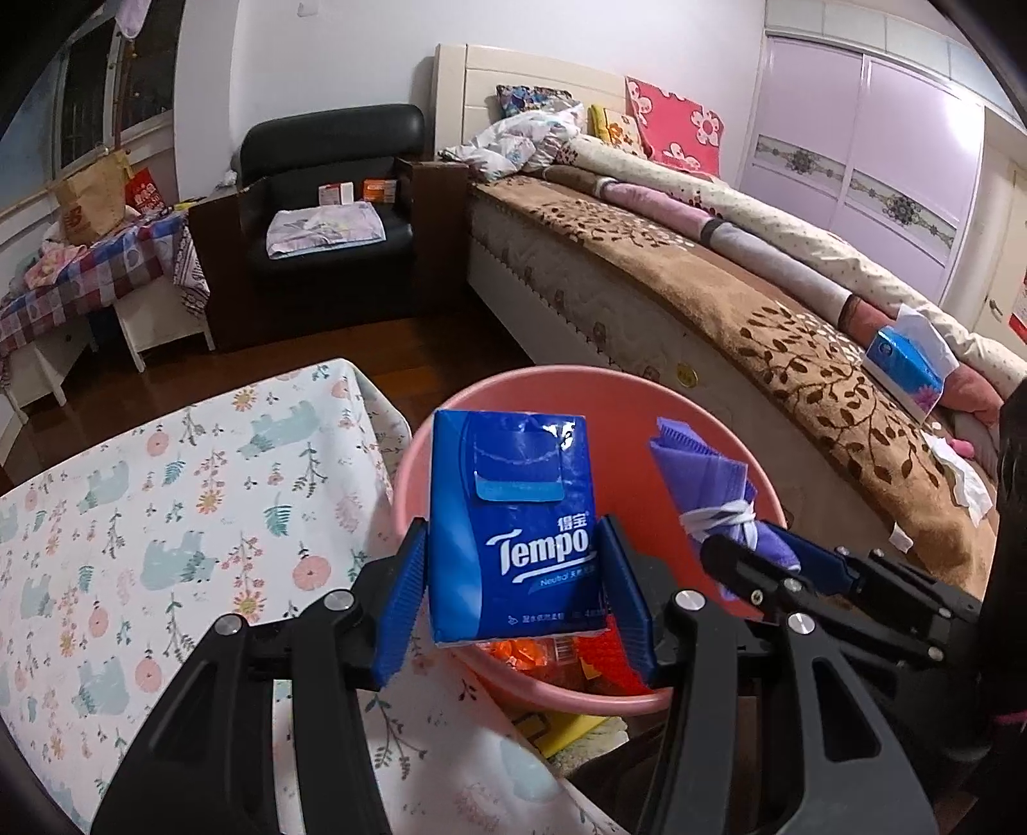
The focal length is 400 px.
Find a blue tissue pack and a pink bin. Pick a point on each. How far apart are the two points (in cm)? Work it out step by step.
Blue tissue pack: pixel (511, 555), depth: about 10.7 cm
Pink bin: pixel (622, 407), depth: about 28.2 cm
Gap in the image plane: about 9.3 cm
Depth gap = 28.2 - 10.7 = 17.5 cm
Distance = sqrt(gap in the image plane^2 + depth gap^2) = sqrt(9.3^2 + 17.5^2) = 19.8 cm
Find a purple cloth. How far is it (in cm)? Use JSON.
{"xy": [697, 474], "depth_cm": 16.0}
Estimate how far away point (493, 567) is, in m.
0.10
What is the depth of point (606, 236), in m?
0.68
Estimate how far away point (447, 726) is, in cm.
13.0
